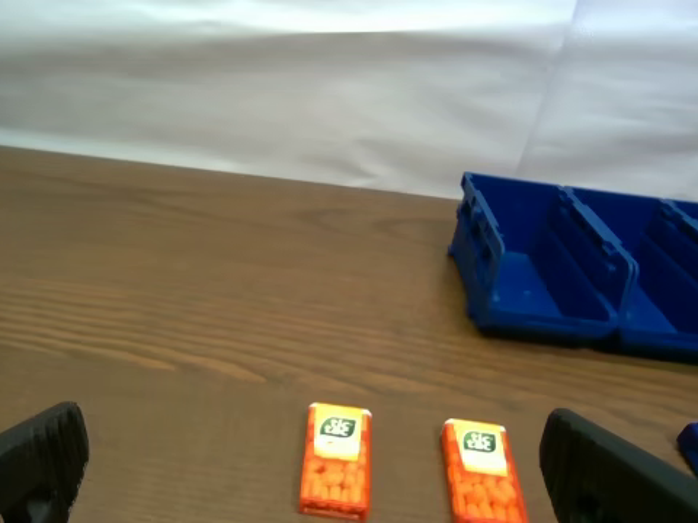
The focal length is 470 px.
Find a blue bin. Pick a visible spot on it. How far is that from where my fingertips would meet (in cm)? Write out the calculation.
Where the fingertips would meet: at (305, 437), depth: about 9.6 cm
Blue bin: at (544, 263), depth: about 45.5 cm
Ahead = object depth - fingertip depth = 45.5 - 9.6 = 35.9 cm
Right of the fingertips: about 23.3 cm
Down from the fingertips: about -3.5 cm
Total distance = sqrt(ahead^2 + right^2 + down^2) = sqrt(35.9^2 + 23.3^2 + (-3.5)^2) = 42.9 cm
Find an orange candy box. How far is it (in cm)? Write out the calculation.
Position in the image: (467, 451)
Edges: (448, 477), (513, 467)
Size in the image = sqrt((513 - 448)^2 + (477 - 467)^2) = 66 px
Actual size: about 3.8 cm
Distance = focal length * actual size / size in the image = 470 * 3.8 / 66 = 27.1 cm
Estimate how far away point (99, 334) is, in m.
0.34
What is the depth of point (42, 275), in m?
0.40
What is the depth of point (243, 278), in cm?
41.8
